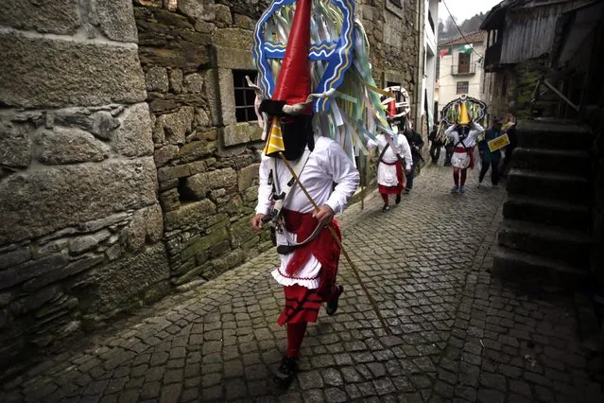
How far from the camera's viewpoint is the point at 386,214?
22.6 feet

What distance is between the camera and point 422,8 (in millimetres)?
11430

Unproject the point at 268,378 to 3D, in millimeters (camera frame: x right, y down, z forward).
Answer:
(-247, 1322, 2598)

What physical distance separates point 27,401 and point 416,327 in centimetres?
308

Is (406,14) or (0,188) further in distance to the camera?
(406,14)

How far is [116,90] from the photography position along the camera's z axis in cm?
304

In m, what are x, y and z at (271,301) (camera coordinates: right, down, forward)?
(-0.32, 1.05, 3.67)

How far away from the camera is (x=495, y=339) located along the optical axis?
2.98 m

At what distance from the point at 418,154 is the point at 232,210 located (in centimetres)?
628

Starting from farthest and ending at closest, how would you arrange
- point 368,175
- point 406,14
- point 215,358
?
point 406,14 > point 368,175 > point 215,358

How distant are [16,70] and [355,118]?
242cm

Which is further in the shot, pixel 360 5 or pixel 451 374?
pixel 360 5

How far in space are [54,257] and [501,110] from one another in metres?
22.1

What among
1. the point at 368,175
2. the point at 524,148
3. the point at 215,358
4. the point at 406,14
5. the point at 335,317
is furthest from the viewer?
the point at 406,14

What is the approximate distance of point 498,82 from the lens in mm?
21188

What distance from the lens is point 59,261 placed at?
9.16 feet

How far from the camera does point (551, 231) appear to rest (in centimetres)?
376

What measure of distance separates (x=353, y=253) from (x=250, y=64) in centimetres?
288

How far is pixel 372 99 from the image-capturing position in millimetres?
2631

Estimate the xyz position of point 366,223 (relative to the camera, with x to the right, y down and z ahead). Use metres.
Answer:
(1.16, 0.40, 6.30)

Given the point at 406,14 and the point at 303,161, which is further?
the point at 406,14

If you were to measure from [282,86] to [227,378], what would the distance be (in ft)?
7.05

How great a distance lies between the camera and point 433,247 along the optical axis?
5.14 m
